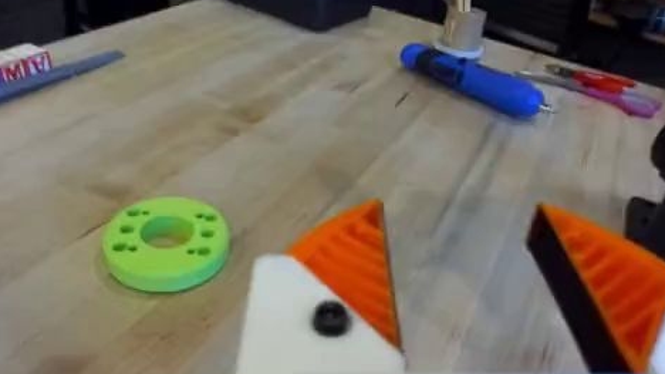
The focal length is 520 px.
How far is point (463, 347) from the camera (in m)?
0.357
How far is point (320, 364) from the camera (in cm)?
11.2
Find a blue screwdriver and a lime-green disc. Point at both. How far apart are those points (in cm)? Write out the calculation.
Blue screwdriver: pixel (488, 86), depth ~ 66.2 cm
Lime-green disc: pixel (165, 243), depth ~ 39.4 cm
Offset across the image ~ 37.0 cm
Depth offset = 66.2 - 39.4 = 26.8 cm
Total distance = sqrt(offset across the image**2 + depth offset**2) = sqrt(37.0**2 + 26.8**2) = 45.7 cm
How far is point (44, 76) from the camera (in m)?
0.572
